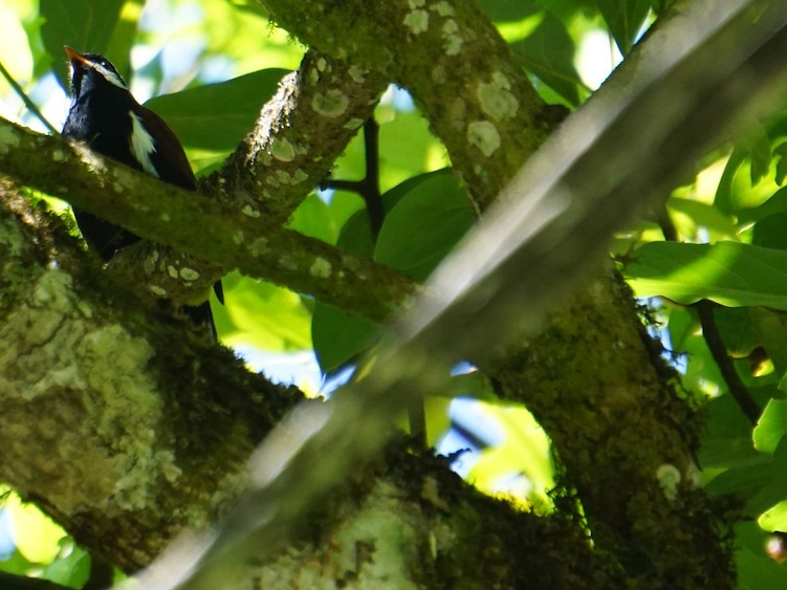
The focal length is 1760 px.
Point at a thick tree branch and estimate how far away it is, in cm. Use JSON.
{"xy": [175, 217], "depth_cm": 101.5}
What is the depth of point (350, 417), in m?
0.55
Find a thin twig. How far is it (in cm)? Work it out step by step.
Position in the image: (716, 340)
Opposite edges: (662, 214), (753, 423)
Size in pixels = sqrt((753 - 662)**2 + (423 - 214)**2) = 228 px
Actual size ~ 15.9 cm
Depth = focal length * actual size / size in pixels = 1760 * 15.9 / 228 = 122.7 cm
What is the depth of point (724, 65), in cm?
54.1
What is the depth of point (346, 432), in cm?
55.3
